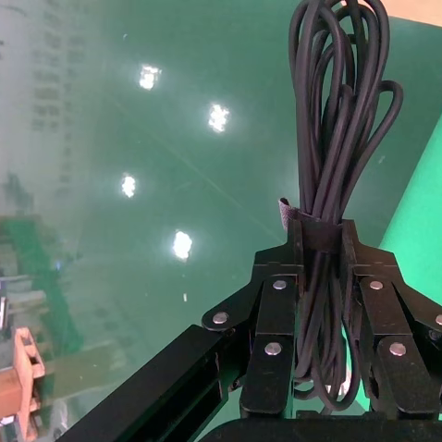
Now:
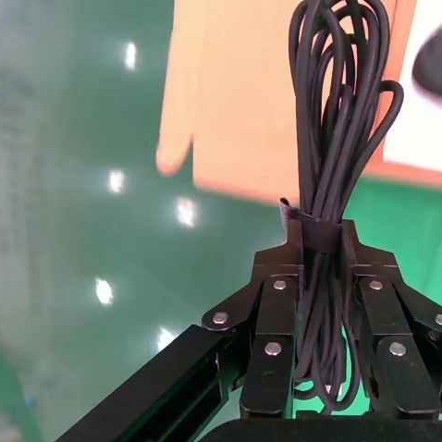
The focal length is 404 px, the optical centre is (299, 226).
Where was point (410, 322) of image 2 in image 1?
on the gripper
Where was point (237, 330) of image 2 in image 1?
on the gripper
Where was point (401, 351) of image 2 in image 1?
on the gripper
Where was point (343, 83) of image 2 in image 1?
moved
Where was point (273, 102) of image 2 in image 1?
out of view
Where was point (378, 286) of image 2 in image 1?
on the gripper
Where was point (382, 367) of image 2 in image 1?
on the gripper
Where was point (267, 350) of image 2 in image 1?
on the gripper
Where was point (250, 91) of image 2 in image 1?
out of view
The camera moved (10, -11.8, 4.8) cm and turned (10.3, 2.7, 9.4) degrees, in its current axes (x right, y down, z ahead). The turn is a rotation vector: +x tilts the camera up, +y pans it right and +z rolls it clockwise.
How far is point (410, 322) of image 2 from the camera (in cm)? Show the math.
Same point in image 1: it moves with the camera, so can't triangulate
Estimated depth ~ 11.0 cm
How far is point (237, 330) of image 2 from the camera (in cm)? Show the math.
Same point in image 1: it moves with the camera, so can't triangulate
Estimated depth ~ 10.6 cm
